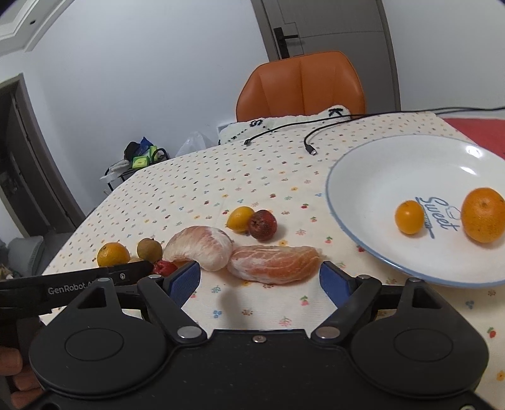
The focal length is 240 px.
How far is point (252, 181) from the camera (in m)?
0.317
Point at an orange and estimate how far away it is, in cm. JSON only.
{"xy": [409, 215], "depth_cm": 15.0}
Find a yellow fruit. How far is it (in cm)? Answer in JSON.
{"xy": [239, 218], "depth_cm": 21.9}
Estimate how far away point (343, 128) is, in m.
0.399
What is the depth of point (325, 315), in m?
0.135
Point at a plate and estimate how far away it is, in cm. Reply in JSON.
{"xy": [435, 171], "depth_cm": 20.0}
